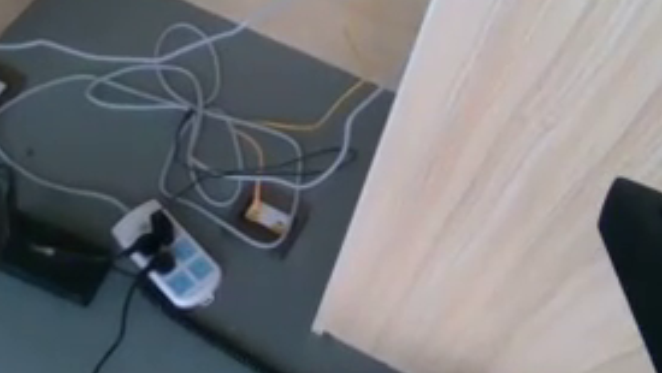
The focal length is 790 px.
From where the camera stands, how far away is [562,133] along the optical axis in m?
0.621

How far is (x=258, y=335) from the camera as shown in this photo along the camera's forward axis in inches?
43.32

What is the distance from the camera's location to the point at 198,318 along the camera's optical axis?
1.091 metres

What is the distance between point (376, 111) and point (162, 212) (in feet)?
1.291

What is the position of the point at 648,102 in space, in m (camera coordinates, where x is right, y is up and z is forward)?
(0.211, 0.055, 0.567)

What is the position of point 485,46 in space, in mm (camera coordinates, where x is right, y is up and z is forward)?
(107, 97, 588)

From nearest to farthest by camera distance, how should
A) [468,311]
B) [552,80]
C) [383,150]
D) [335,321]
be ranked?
[552,80] < [383,150] < [468,311] < [335,321]

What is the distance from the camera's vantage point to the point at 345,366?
110.4 centimetres

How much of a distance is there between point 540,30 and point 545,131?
0.313 ft

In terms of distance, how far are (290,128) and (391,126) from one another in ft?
1.873

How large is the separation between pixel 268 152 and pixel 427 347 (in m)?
0.410

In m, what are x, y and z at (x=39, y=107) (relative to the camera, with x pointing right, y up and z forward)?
(-0.442, 0.120, 1.192)

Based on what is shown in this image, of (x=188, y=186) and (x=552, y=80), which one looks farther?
(x=188, y=186)

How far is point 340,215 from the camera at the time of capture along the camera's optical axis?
1.209 m

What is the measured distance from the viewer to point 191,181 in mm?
1180

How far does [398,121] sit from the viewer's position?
0.683 meters

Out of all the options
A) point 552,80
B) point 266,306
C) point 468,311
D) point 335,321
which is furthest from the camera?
point 266,306

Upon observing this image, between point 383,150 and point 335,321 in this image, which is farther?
point 335,321

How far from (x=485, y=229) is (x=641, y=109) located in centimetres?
20.8

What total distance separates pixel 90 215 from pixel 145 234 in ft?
0.311

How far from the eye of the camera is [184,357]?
1.068 meters

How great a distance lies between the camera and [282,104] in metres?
1.270

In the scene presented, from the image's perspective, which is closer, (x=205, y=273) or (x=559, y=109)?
(x=559, y=109)
